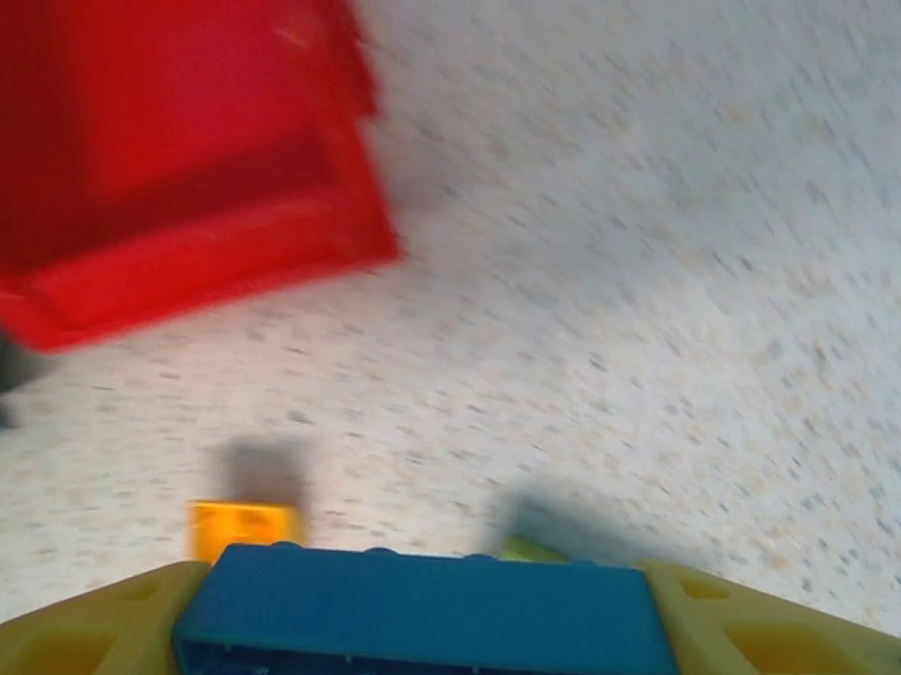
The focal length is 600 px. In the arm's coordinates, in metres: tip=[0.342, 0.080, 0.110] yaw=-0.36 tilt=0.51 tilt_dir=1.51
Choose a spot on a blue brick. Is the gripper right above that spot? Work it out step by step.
Blue brick: at (425, 606)
Going straight down, the gripper lands at: (421, 597)
Gap right in the image ≈ 0.003 m
Gap up in the image ≈ 0.006 m
Image right, in the arm's axes = (cos(yaw), sin(yaw)) = (cos(-0.36), sin(-0.36)) = (0.936, -0.352)
Image up, in the arm's axes = (-sin(yaw), cos(yaw)) = (0.352, 0.936)
Move = gap right × image right + gap up × image up = 0.003 × (0.936, -0.352) + 0.006 × (0.352, 0.936) = (0.005, 0.005) m
Goal = tip + move = (0.342, 0.080) + (0.005, 0.005) = (0.347, 0.085) m
Length of the move = √(0.005² + 0.005²) = 0.007 m
Lined up (within 0.02 m)? 0.007 < 0.02, so yes
